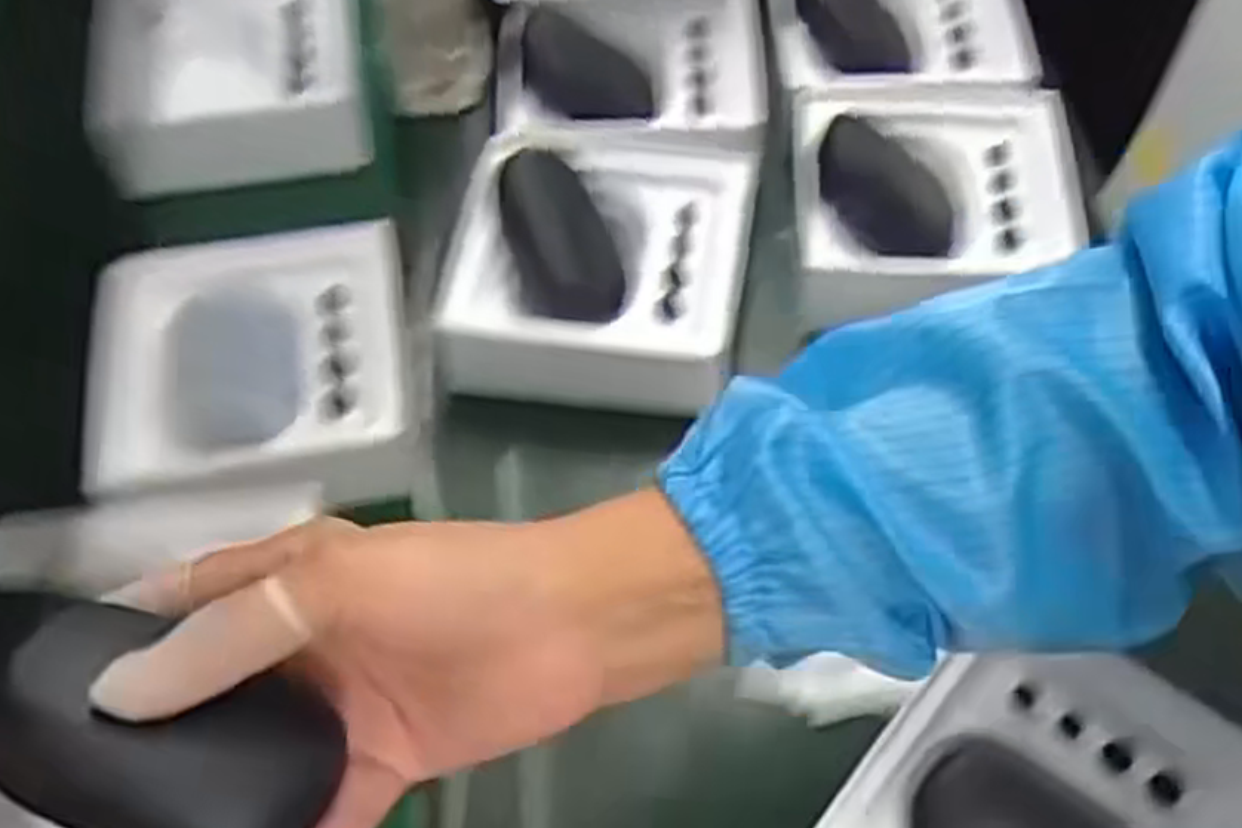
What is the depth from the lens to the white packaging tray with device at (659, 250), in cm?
58.3
